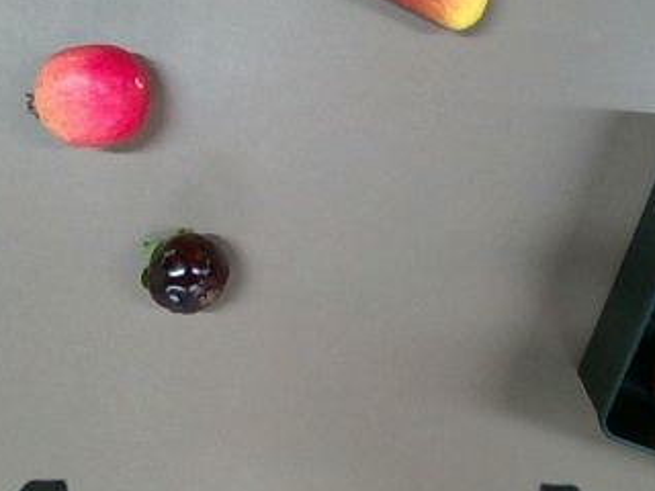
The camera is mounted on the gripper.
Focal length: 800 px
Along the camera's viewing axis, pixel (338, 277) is 24.5 in out.
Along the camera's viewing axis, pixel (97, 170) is 24.4 in out.
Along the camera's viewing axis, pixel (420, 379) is 24.9 in out.
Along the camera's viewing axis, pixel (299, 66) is 23.6 in out.
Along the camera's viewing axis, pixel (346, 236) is 24.3 in out.
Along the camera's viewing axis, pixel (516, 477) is 25.2 in out.
